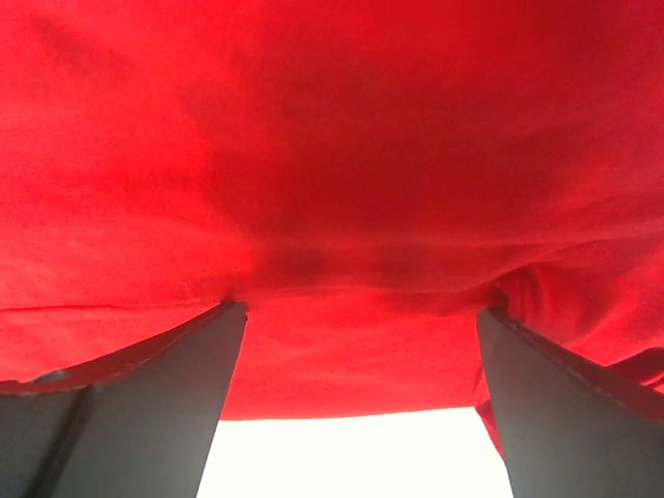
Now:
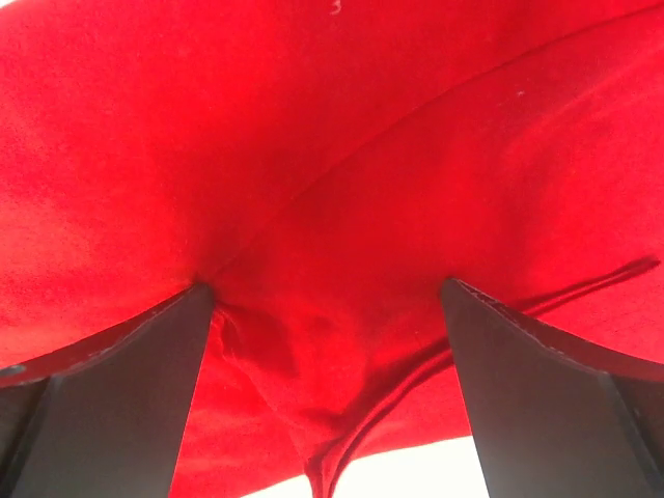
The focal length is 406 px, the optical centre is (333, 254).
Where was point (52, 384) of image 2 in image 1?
on the gripper
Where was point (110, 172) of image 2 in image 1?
out of view
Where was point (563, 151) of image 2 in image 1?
out of view
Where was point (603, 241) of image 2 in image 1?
out of view
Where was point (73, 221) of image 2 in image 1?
out of view
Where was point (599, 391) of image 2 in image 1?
on the gripper
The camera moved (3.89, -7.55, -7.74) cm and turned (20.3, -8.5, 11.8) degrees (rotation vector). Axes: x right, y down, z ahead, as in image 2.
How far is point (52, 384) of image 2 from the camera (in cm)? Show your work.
In image 1: it moves with the camera, so can't triangulate
Estimated depth ≈ 6.9 cm
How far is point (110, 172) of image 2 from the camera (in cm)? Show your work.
In image 1: out of view, so can't triangulate
Estimated depth ≈ 13.0 cm
